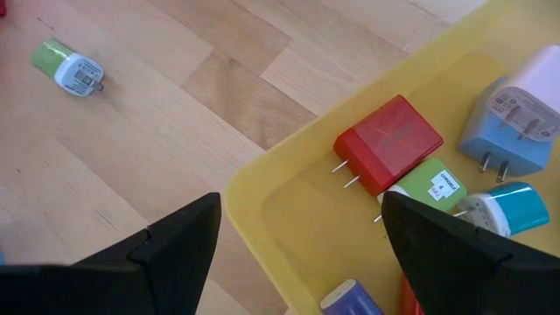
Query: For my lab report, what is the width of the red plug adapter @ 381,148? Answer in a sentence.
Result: In reality, the red plug adapter @ 381,148 is 58 mm wide.
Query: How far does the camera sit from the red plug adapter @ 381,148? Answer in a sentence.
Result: The red plug adapter @ 381,148 is at a depth of 183 mm.
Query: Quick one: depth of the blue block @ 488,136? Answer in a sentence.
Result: The camera's distance to the blue block @ 488,136 comes out to 180 mm.
